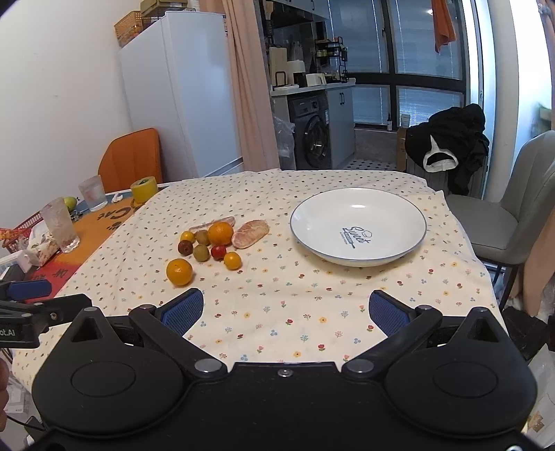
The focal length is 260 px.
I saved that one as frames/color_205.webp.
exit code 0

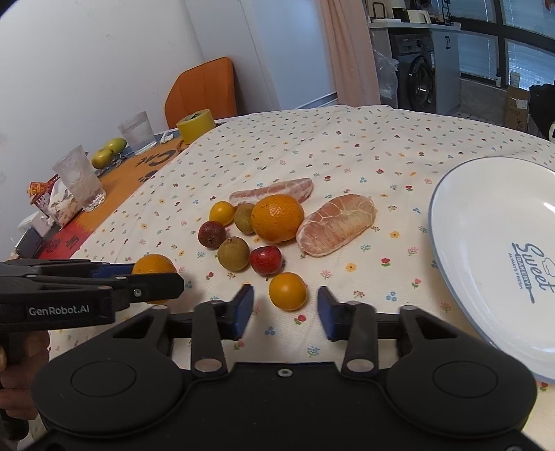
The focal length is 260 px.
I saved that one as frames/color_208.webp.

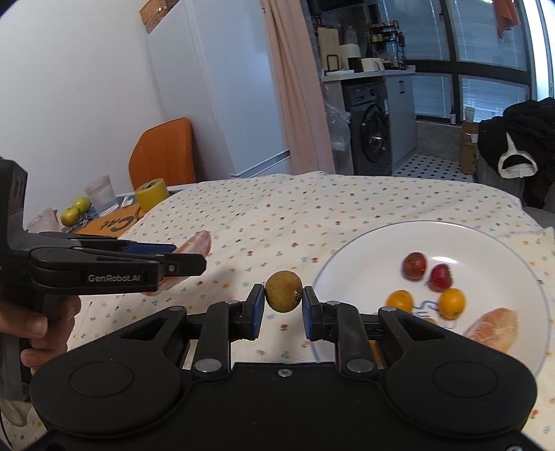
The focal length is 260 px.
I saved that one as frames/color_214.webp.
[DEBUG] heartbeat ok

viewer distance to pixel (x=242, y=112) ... 99.0 cm
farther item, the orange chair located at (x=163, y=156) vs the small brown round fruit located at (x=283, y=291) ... The orange chair
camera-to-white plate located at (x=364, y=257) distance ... 23.9 cm
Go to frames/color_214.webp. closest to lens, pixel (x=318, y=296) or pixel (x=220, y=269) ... Pixel (x=318, y=296)
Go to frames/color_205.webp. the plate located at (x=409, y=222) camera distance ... 38.1 cm
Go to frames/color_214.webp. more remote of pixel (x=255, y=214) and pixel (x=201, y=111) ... Pixel (x=201, y=111)
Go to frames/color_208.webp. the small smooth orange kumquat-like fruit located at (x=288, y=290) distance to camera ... 16.5 cm
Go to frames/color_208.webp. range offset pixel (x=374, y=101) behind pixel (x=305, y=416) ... 108.4 cm
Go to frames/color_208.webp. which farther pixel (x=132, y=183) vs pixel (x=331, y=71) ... Pixel (x=331, y=71)
